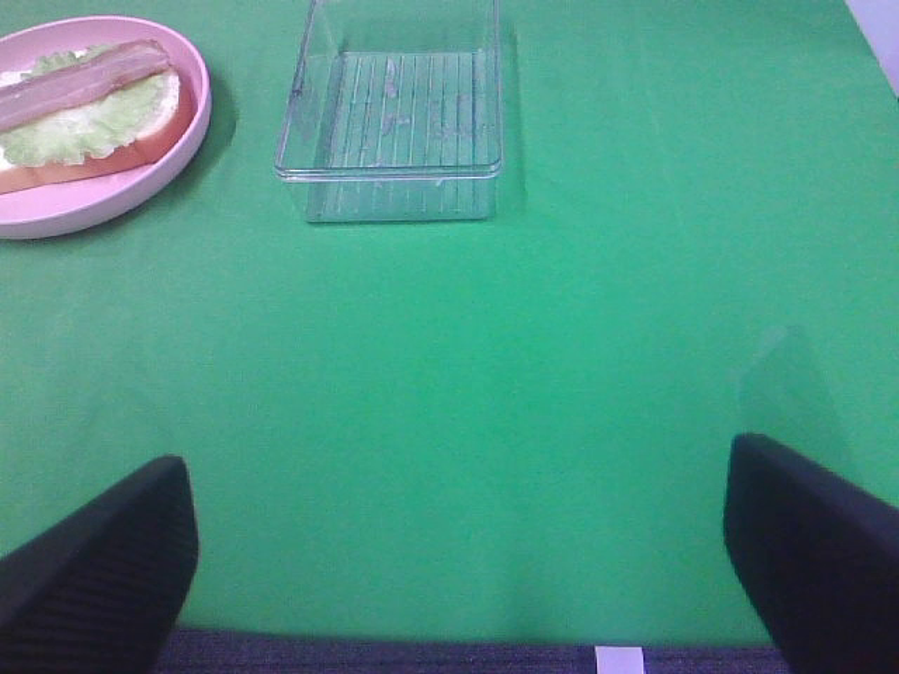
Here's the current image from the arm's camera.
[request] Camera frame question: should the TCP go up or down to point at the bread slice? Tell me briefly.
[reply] Up, in the image.
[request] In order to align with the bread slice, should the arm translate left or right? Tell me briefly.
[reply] Going by the photo, left.
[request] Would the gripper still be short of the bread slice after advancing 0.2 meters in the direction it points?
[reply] yes
